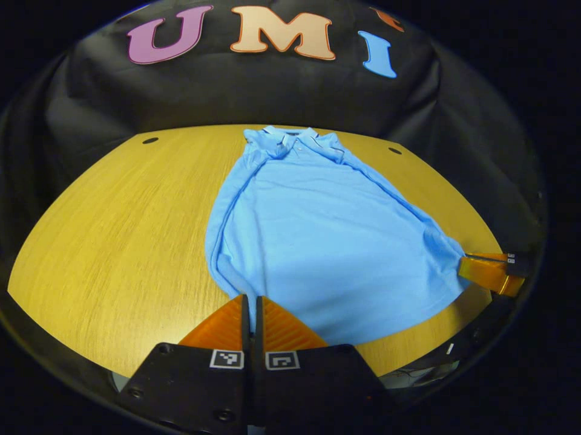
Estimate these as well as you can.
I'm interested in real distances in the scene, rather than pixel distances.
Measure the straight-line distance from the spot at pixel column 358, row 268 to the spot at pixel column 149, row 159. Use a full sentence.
The segment joining the spot at pixel column 358, row 268 and the spot at pixel column 149, row 159 has a length of 19 in.
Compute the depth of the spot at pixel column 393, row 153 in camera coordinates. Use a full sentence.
The z-distance from the camera to the spot at pixel column 393, row 153 is 22 in.
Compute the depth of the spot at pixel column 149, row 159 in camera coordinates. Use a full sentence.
The depth of the spot at pixel column 149, row 159 is 13 in.
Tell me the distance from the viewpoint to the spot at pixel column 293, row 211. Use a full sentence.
The z-distance from the camera to the spot at pixel column 293, row 211 is 10 in.
